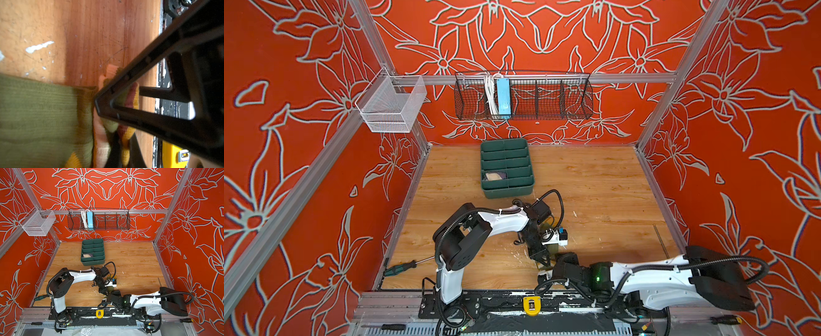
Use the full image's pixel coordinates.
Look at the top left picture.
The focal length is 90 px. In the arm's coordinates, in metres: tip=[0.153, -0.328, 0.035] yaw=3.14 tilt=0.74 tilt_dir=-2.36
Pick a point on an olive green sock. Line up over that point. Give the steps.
Olive green sock: at (31, 116)
Where the gripper would land: (113, 127)
Error right in the image ≈ -0.070 m
Error up in the image ≈ 0.026 m
Image right, in the arm's axes = (cos(yaw), sin(yaw)) = (cos(3.14), sin(3.14)) = (-1.000, 0.002)
Image up, in the arm's axes = (-sin(yaw), cos(yaw)) = (-0.002, -1.000)
Move = error right × image right + error up × image up = -0.070 × (-1.000, 0.002) + 0.026 × (-0.002, -1.000) = (0.070, -0.026) m
Target = tip + move = (0.153, -0.328) + (0.070, -0.026) = (0.223, -0.354) m
Distance to move = √(0.070² + (-0.026)²) = 0.075 m
Lined up before moving (within 0.02 m)? 0.075 ≥ 0.02, so no
